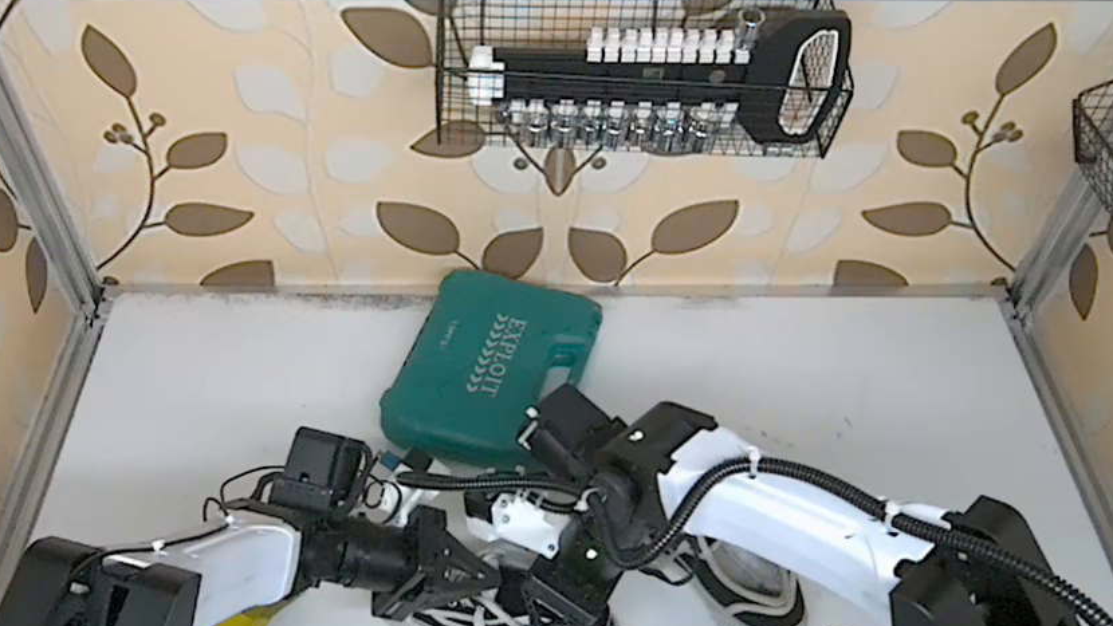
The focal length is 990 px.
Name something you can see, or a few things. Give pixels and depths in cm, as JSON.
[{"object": "black socket bit holder", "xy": [787, 75], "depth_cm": 85.3}]
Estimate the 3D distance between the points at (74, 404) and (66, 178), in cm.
26.2
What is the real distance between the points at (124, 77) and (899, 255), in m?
0.92
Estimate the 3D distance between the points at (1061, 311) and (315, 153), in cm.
92.4
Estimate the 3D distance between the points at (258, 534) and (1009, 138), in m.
0.92
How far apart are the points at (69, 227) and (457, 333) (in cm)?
49.3
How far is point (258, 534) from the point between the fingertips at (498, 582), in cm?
28.1
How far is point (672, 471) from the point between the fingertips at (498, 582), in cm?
29.2
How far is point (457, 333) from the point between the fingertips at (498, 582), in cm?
33.5
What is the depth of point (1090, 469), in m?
1.12
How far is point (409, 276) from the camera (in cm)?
121.9
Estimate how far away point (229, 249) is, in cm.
121.6
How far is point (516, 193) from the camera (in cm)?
114.7
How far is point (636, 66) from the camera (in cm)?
84.0
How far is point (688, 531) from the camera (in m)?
0.65
